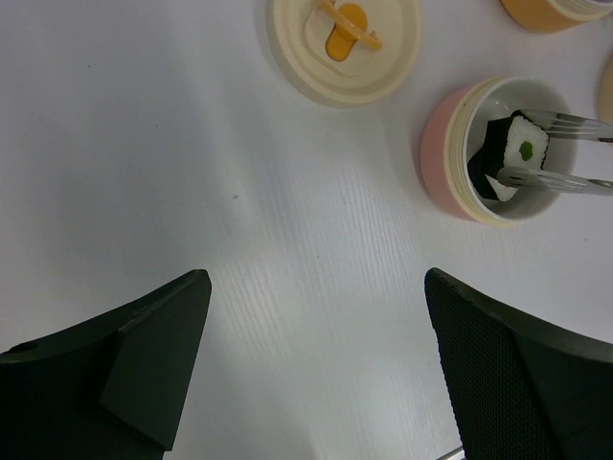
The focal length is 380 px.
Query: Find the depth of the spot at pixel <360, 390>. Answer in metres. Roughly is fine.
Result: Approximately 0.33 metres.
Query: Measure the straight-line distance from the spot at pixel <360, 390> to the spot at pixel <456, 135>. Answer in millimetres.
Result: I get 224 millimetres.
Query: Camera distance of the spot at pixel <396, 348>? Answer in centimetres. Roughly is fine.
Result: 33 centimetres or so.
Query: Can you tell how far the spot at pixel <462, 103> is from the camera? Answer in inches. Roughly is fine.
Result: Roughly 11 inches.
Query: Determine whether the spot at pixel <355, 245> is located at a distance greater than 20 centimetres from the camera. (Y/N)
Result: Y
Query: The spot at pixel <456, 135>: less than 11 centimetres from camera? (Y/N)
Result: N
